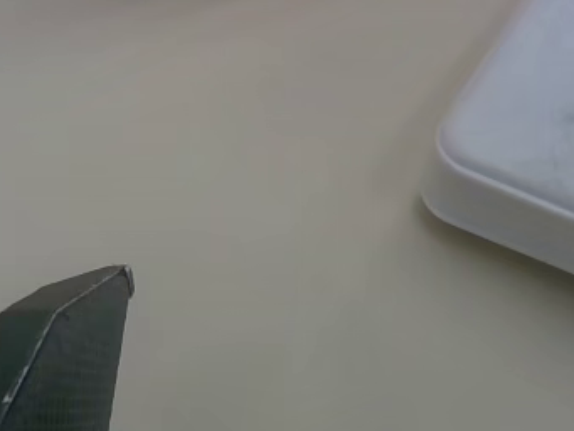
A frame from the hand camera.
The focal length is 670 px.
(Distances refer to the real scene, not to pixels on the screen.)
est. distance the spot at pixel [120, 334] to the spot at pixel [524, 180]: 13.0 centimetres
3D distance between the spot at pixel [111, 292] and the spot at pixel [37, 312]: 1.9 centimetres
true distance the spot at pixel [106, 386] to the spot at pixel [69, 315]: 1.5 centimetres
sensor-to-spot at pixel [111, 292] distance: 9.3 centimetres
